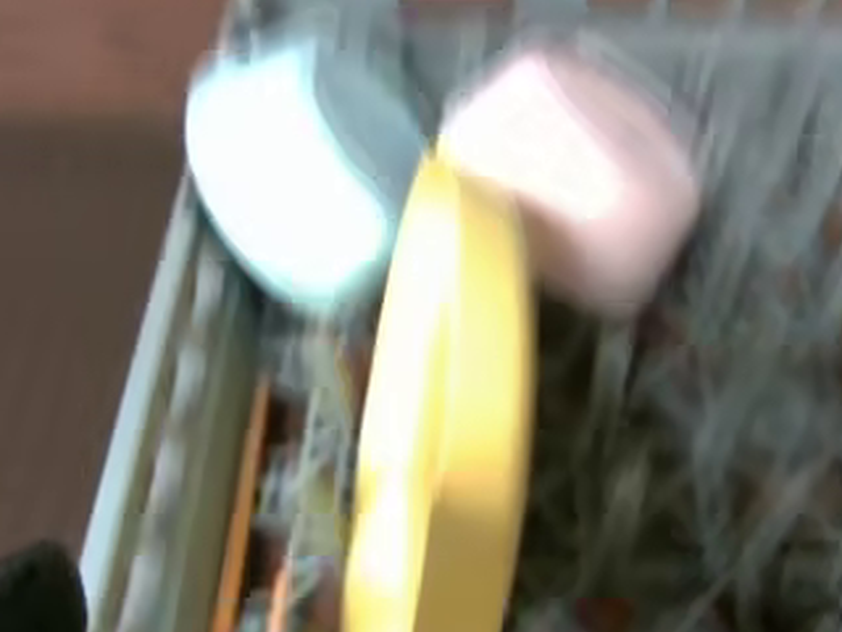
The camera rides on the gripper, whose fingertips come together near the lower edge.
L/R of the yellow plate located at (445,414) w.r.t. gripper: left
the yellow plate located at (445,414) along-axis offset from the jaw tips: 8 centimetres
